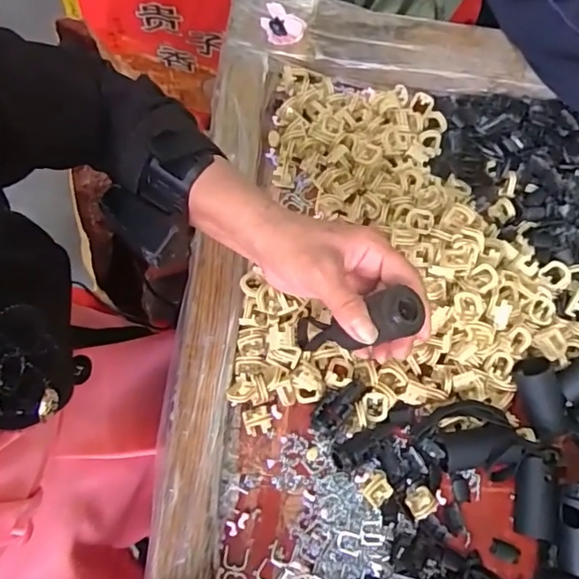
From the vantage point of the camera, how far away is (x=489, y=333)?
0.434m

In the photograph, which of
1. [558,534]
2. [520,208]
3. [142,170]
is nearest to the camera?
[142,170]

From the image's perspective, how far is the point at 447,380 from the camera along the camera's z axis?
17.33 inches

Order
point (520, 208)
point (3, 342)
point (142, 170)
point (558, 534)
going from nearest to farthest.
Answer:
point (3, 342) < point (142, 170) < point (558, 534) < point (520, 208)

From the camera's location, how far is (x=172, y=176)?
0.360m

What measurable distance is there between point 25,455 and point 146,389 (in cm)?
20.4

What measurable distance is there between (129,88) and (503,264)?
1.123 ft

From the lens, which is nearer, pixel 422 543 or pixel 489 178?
pixel 422 543

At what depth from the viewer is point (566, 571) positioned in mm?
407

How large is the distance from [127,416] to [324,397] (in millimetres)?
173

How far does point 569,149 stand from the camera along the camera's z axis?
50.4cm

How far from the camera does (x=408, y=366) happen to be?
0.444 metres

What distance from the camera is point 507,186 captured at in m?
0.496

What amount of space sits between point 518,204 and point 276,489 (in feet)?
1.091

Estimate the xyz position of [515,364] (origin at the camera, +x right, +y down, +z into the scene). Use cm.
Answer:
(19.0, 6.3, 44.1)

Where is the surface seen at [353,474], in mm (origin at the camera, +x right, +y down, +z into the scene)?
(52, 151, 427)

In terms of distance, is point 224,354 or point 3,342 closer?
point 3,342

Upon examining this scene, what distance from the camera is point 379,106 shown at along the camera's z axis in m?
0.509

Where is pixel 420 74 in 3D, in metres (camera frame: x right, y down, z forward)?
(0.128, -0.210, 0.512)

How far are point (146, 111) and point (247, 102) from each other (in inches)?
6.05

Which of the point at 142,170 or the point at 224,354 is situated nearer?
the point at 142,170

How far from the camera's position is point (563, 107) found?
514mm

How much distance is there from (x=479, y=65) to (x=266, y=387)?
37.0 centimetres
